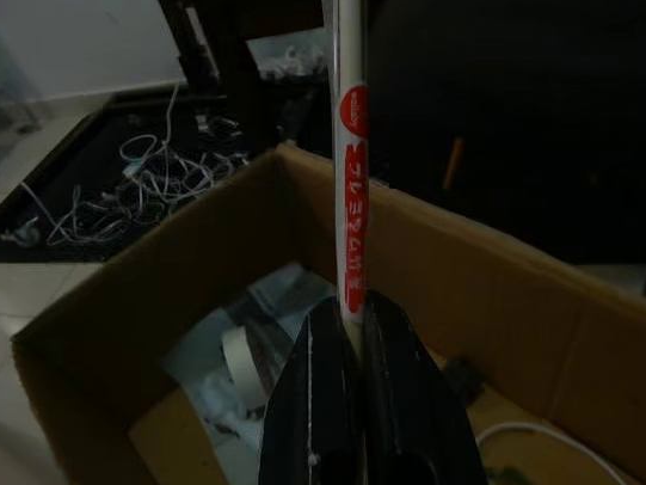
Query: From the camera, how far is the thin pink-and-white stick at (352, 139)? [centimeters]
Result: Roughly 8.2 centimeters from the viewpoint.
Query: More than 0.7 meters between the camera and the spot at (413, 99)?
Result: No
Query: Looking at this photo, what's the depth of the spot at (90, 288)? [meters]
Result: I'd say 0.381 meters.
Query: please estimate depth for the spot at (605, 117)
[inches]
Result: Depth: 14.2 inches.
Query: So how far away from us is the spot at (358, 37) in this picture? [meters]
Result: I'd say 0.082 meters.
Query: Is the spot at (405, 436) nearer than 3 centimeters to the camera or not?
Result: No
